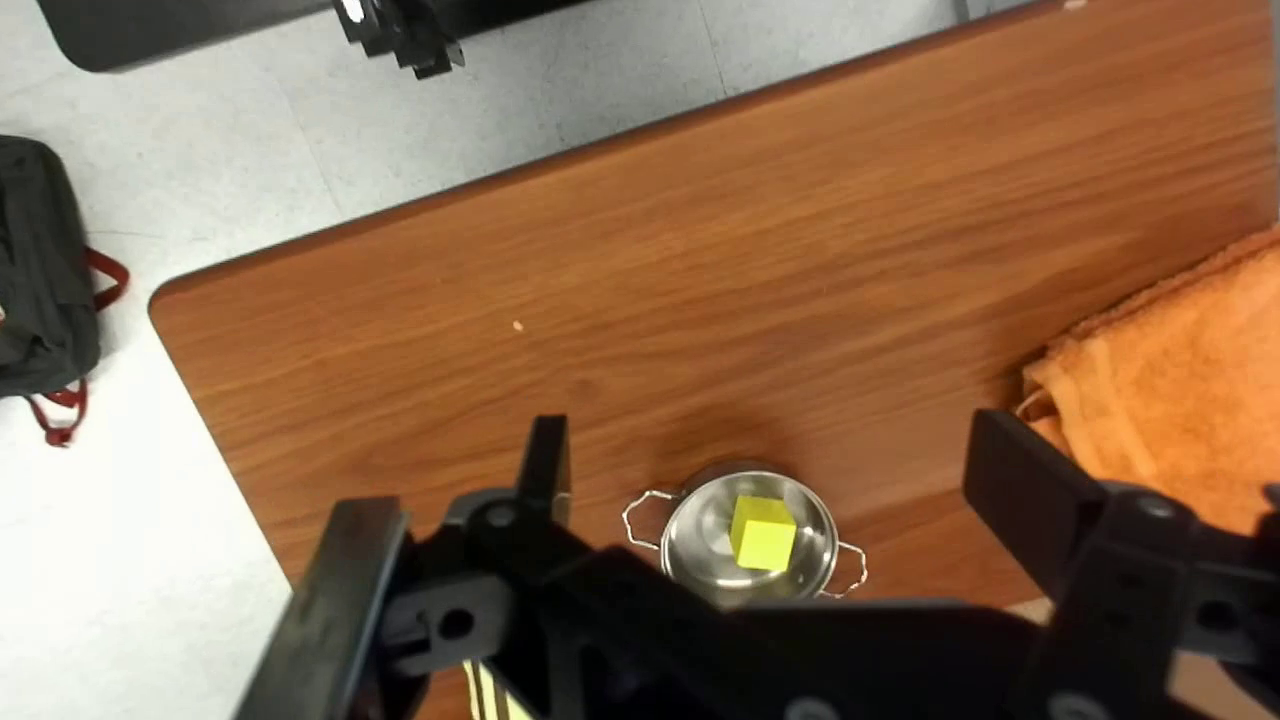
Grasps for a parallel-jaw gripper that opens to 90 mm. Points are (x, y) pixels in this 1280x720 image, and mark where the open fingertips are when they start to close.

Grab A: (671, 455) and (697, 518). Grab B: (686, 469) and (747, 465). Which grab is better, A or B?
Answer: A

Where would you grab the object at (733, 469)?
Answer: [[689, 456], [714, 490]]

